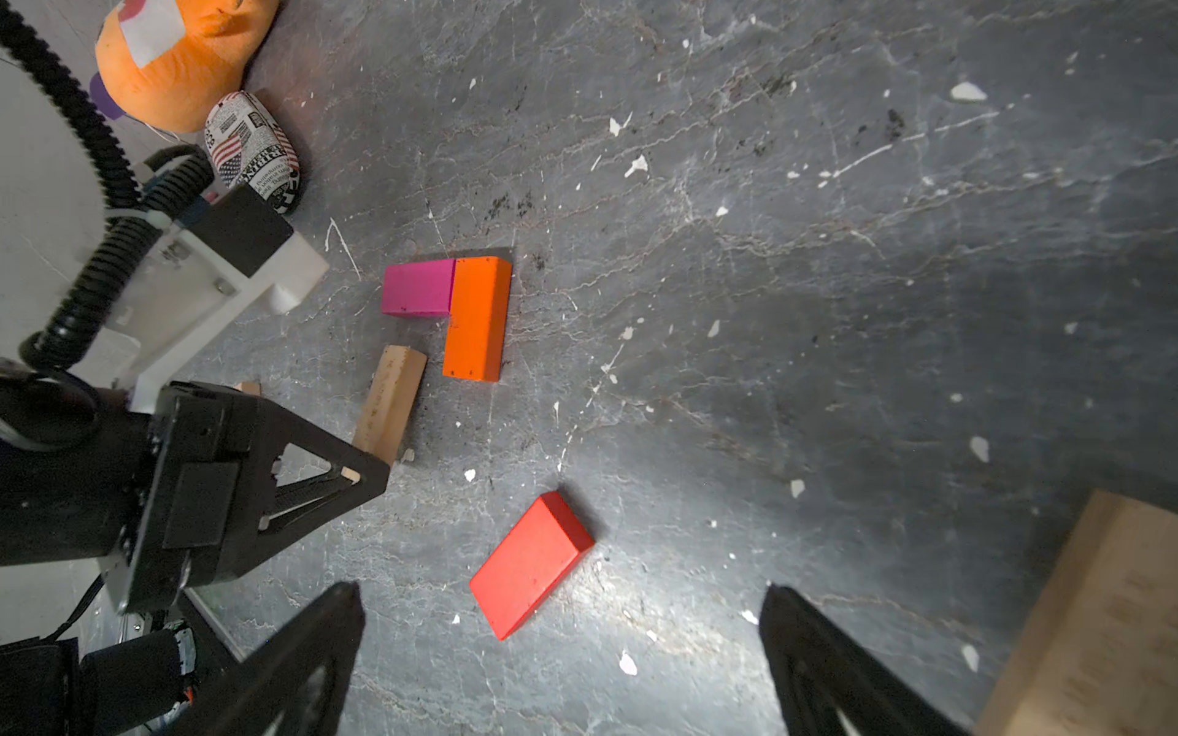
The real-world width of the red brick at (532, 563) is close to 3.1 cm.
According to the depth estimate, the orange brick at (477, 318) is 21.3 cm from the camera.
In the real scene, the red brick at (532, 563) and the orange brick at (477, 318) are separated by 11.3 cm, point to point.
